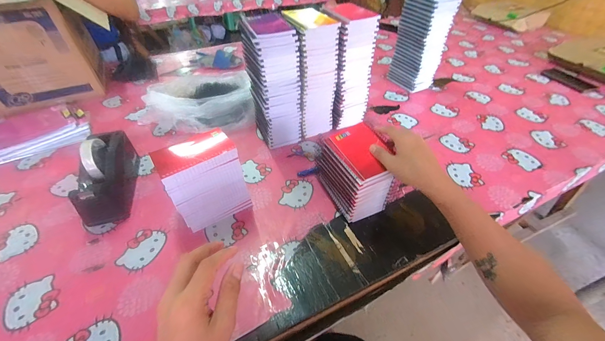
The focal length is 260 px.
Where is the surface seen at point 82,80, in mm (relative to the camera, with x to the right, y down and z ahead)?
(-747, -306, 883)

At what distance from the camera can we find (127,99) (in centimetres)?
91.9

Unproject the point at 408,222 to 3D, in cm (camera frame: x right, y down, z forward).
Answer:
(21.8, 10.7, 53.4)

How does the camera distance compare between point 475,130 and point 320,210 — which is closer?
point 320,210

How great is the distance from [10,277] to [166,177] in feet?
1.163

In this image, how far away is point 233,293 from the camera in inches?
10.62

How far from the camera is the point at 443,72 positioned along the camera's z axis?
3.390ft

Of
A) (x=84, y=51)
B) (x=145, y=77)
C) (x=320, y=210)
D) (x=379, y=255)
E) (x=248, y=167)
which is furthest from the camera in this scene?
(x=145, y=77)

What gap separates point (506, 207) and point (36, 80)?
1.366 metres

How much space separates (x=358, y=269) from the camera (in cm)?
46.5

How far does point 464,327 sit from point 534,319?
1090mm

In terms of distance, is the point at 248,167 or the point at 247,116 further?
the point at 247,116

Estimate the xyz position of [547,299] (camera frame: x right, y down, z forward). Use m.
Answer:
(0.300, 0.158, 0.319)

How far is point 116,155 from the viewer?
22.47 inches

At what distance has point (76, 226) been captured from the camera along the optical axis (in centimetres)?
53.6

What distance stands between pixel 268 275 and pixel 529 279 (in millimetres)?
373

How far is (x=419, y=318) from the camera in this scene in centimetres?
123.0

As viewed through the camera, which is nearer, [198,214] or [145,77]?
[198,214]

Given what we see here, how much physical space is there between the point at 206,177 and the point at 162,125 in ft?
1.411

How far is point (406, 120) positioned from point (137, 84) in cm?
98.8

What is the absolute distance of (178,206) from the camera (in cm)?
45.7

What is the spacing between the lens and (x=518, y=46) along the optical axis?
4.129 ft

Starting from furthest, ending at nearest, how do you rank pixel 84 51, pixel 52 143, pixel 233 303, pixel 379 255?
pixel 84 51
pixel 52 143
pixel 379 255
pixel 233 303
